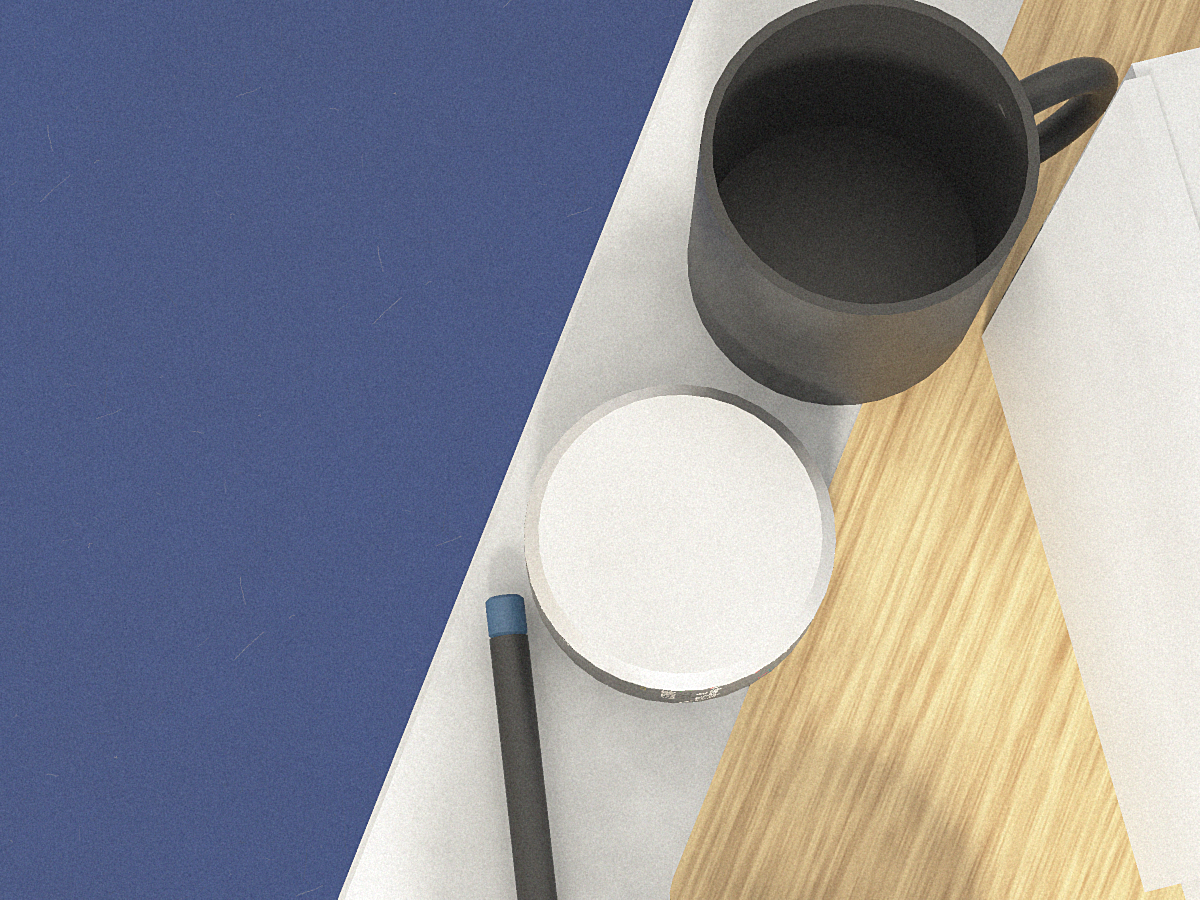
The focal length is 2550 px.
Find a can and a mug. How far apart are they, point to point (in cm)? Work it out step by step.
Can: pixel (678, 543), depth ≈ 69.0 cm
Mug: pixel (868, 191), depth ≈ 74.4 cm
Difference across the image ≈ 11.6 cm
Depth difference = 74.4 - 69.0 = 5.4 cm
Straight-line distance = sqrt(difference across the image^2 + depth difference^2) = sqrt(11.6^2 + 5.4^2) = 12.8 cm
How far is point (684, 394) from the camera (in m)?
0.70
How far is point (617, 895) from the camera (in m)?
0.70
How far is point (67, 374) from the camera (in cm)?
169.1
